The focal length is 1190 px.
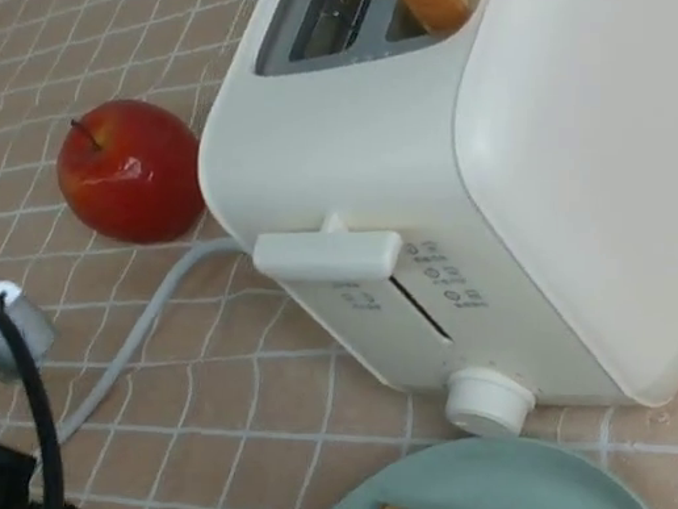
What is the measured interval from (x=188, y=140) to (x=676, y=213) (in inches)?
12.83

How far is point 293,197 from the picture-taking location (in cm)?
36.9

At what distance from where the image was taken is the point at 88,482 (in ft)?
2.012

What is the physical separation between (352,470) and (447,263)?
17.0 cm

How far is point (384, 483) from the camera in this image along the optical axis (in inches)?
18.28

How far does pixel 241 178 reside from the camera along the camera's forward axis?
38.0 cm

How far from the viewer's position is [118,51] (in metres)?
0.873

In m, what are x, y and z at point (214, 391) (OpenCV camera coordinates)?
(-0.061, 0.068, 0.588)

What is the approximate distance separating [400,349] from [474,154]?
0.383 ft

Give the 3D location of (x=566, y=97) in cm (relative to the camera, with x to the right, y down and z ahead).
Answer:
(6.6, -4.5, 34.5)

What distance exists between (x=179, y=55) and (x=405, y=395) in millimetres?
393

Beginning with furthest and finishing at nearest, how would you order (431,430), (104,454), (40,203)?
(40,203) → (104,454) → (431,430)

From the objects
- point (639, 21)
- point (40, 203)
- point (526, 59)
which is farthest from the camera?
point (40, 203)

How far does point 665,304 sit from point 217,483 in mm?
247

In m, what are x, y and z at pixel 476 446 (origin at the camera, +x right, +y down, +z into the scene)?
(0.051, 0.072, 0.441)

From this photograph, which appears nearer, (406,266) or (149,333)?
(406,266)

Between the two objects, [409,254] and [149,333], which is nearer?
[409,254]

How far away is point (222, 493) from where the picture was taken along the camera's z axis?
546 mm

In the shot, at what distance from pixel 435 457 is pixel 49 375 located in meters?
0.315

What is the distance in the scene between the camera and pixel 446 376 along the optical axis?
0.430 metres

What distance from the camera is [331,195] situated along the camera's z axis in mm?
358

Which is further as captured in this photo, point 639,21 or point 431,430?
point 431,430

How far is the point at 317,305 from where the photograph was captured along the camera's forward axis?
411 millimetres
